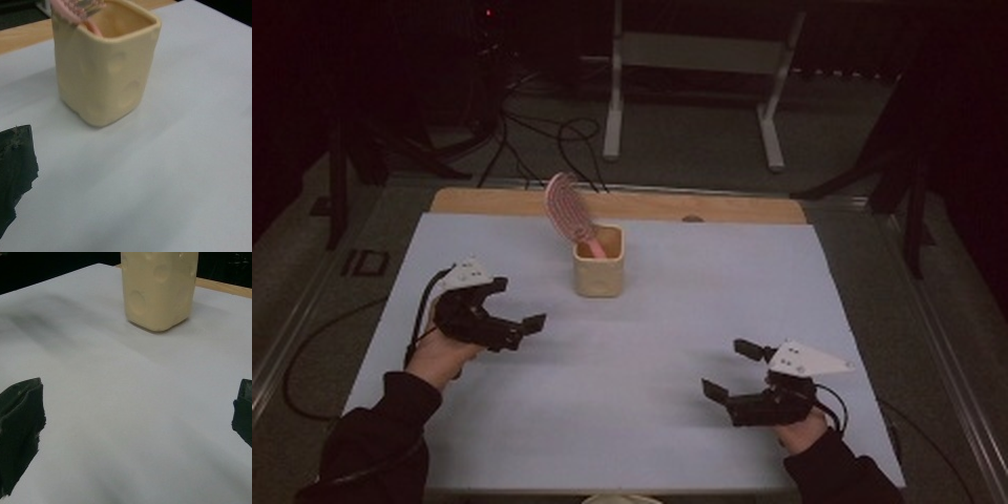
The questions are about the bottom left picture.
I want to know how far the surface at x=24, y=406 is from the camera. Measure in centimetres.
7.5 centimetres
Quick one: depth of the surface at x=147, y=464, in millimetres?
180 millimetres
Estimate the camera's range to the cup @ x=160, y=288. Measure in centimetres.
28.2 centimetres
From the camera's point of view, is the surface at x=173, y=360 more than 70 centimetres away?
No
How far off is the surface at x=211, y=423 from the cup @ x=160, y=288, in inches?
6.8 inches
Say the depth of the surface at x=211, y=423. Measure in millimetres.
206 millimetres
